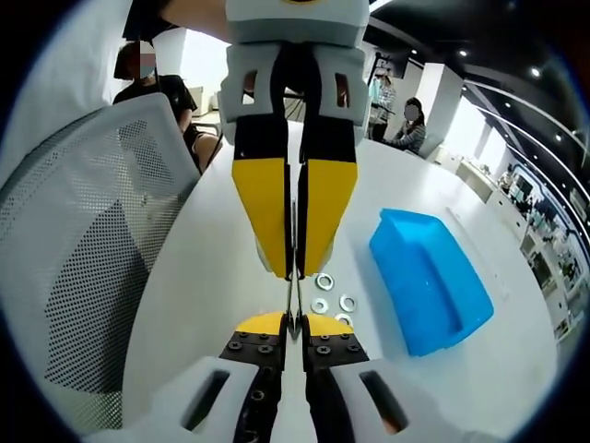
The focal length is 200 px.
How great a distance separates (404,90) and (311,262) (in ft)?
15.192

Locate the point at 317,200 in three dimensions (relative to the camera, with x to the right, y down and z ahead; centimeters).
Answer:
(0.8, -1.0, 7.3)

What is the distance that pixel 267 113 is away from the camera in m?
0.072

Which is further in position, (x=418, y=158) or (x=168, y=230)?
(x=418, y=158)

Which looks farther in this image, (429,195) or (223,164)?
(429,195)

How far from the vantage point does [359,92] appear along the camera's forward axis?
7.6 centimetres

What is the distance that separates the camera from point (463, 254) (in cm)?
18.5

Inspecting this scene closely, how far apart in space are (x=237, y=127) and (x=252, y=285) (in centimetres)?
13.6

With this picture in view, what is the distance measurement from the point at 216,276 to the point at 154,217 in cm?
12.3

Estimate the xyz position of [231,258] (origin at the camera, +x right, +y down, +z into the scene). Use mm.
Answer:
(-64, 33, 184)

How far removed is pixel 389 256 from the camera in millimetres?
194

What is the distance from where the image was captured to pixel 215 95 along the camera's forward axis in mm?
3258

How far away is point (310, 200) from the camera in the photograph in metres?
0.073

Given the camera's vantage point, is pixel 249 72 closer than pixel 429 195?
Yes

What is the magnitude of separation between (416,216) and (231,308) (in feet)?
0.789

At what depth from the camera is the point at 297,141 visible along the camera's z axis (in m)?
0.485

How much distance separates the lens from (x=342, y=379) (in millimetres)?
48

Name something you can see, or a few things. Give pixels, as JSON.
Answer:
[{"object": "container", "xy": [428, 277]}, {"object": "tweezers", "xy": [292, 296]}]
